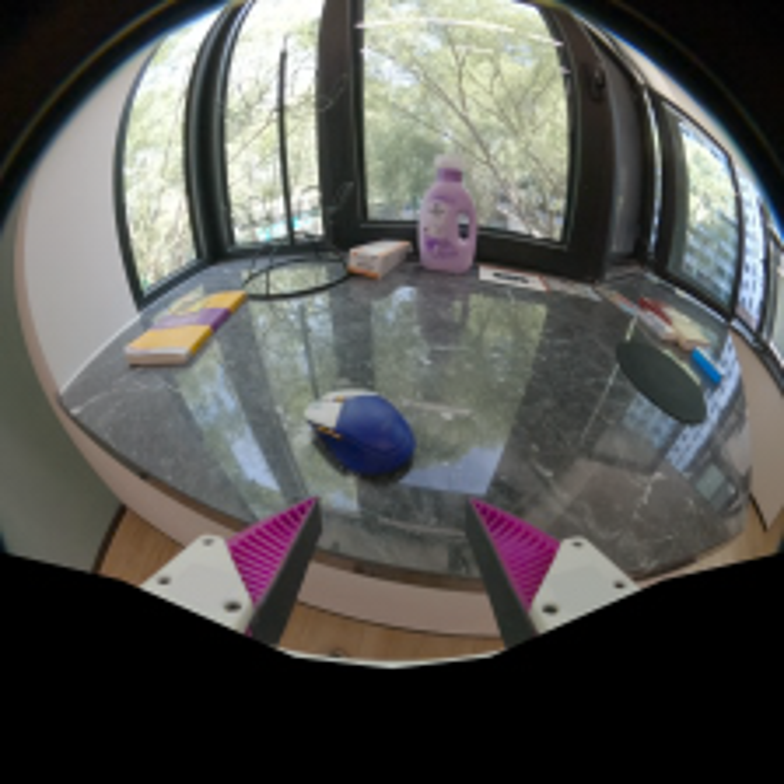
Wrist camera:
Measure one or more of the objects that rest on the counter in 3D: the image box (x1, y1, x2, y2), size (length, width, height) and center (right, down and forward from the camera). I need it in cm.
- blue computer mouse: [304, 388, 416, 476], [9.7, 5.5, 4.1], [-2.9, 3.5, 25.8] cm

